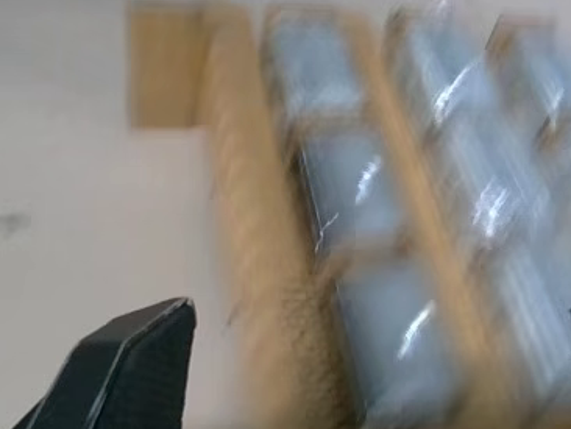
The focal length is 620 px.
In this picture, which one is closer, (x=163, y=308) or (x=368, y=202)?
(x=163, y=308)

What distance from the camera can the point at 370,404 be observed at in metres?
0.141

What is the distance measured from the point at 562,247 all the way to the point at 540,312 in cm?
2.7

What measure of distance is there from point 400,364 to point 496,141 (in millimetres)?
86

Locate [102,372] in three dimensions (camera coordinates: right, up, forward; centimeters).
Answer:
(-2.1, -1.8, 7.0)

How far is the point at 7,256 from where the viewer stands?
0.634ft

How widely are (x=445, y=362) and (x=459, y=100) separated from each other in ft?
0.306

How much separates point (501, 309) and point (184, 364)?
0.101m

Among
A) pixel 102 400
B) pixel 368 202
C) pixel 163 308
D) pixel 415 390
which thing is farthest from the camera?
pixel 368 202

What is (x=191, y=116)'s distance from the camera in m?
0.234

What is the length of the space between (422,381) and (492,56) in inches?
5.24

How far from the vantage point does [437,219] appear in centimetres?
18.3

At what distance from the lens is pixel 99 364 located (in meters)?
0.071

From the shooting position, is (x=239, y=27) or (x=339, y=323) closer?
(x=339, y=323)

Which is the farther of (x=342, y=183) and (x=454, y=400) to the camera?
(x=342, y=183)

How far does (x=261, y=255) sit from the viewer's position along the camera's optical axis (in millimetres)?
172

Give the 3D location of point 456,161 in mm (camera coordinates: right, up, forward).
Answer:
(53, 16, 191)

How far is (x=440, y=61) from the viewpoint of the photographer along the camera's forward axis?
0.216 meters

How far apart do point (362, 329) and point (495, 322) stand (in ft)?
0.129

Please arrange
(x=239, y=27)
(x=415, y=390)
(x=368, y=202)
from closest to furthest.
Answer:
(x=415, y=390) < (x=368, y=202) < (x=239, y=27)

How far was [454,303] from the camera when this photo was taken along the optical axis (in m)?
0.166

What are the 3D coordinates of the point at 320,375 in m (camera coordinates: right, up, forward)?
(0.009, -0.039, 0.146)

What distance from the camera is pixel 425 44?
220 mm
